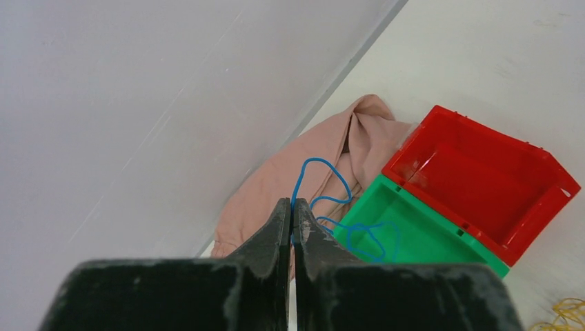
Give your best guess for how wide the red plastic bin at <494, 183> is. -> Approximately 11.9 centimetres.
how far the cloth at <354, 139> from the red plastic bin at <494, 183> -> Approximately 20.1 centimetres.
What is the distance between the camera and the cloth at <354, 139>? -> Approximately 46.7 centimetres.
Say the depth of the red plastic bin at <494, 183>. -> Approximately 40.2 centimetres.
